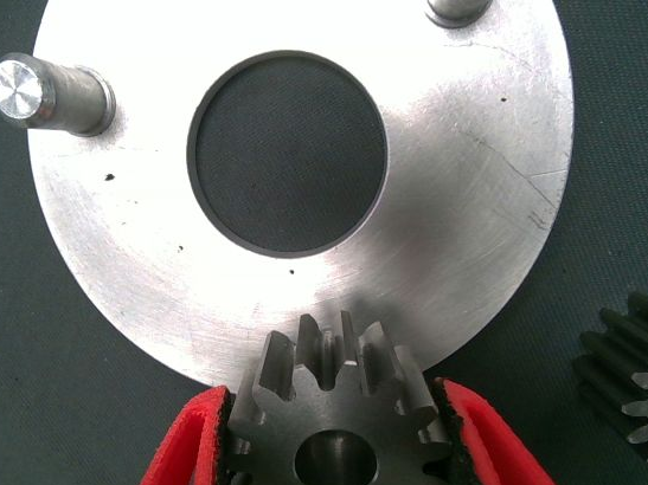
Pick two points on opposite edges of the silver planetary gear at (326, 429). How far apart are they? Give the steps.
Actual span ~ 3.8 cm
Endpoints: (230, 429), (442, 429)
Span in the image = 442 - 230 = 212 px
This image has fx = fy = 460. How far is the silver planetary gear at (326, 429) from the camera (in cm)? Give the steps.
Depth = focal length * actual span / span in the image = 460 * 3.8 / 212 = 8.2 cm
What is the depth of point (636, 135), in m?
0.112
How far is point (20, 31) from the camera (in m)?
0.117
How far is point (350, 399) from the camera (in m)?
0.079
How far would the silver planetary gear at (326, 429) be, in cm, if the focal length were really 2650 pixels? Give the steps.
Depth = focal length * actual span / span in the image = 2650 * 3.8 / 212 = 47.5 cm
